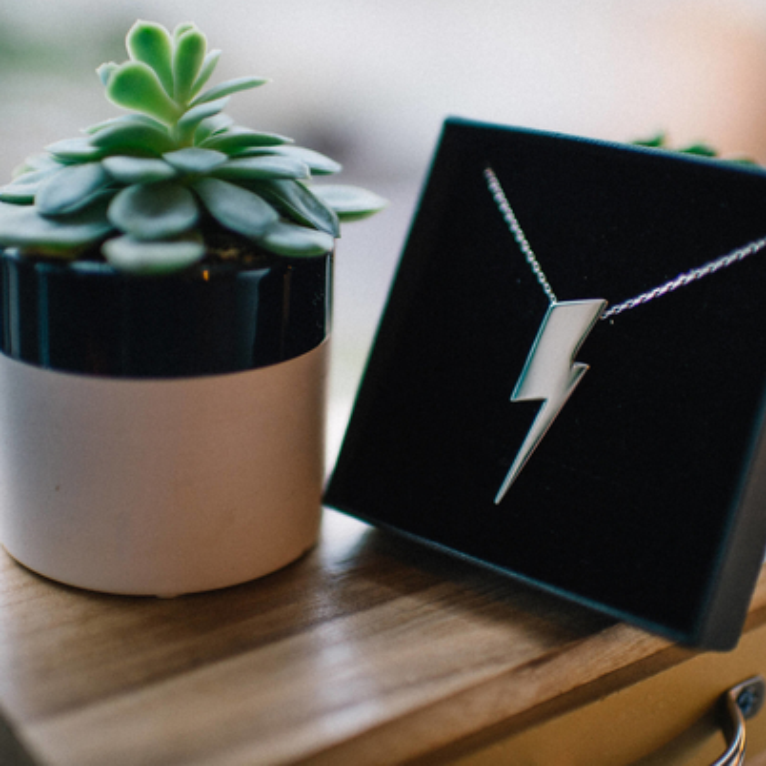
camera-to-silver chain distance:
28.0 cm
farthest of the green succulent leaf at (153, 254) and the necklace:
The necklace
